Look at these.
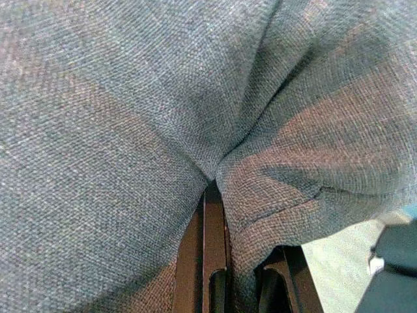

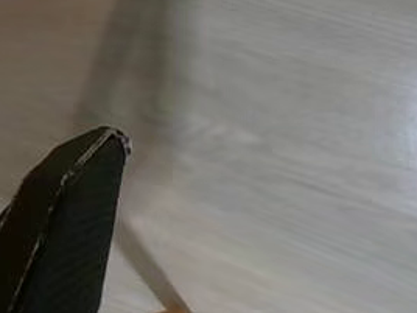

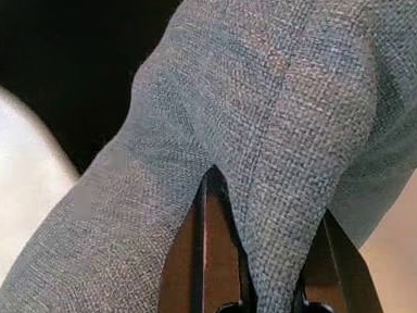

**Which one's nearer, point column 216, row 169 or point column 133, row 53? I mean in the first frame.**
point column 133, row 53

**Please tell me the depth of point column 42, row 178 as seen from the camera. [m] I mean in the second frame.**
0.086

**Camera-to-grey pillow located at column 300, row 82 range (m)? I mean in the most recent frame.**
0.072

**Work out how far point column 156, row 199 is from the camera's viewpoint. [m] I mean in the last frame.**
0.117

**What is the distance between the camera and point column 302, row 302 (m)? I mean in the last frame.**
0.069

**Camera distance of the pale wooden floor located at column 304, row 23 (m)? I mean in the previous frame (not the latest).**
0.495

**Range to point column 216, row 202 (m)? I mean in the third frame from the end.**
0.084

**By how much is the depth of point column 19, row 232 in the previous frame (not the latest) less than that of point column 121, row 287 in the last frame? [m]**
0.021

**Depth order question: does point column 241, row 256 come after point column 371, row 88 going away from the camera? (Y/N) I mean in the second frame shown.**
Y

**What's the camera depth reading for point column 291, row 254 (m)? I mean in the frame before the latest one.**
0.570

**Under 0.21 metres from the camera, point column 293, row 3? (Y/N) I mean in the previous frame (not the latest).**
N

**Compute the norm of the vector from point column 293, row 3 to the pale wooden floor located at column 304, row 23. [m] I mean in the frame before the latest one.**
0.018

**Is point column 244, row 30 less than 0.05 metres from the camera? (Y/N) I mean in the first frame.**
N

